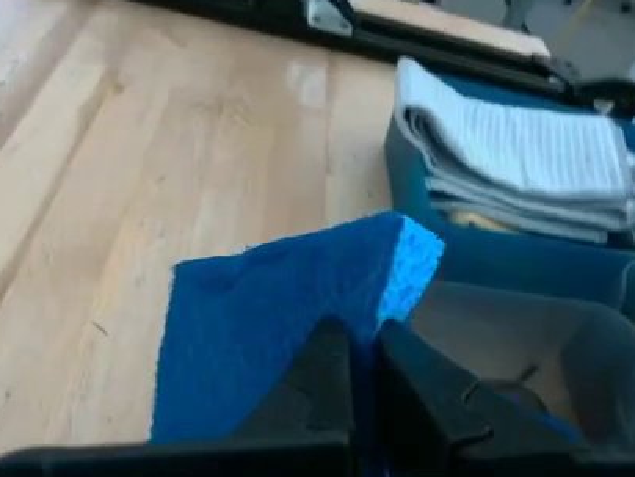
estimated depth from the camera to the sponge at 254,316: 12.8 centimetres
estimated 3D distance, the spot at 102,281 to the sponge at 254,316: 21.3 centimetres
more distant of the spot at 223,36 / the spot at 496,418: the spot at 223,36
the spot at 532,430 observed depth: 6.0 centimetres
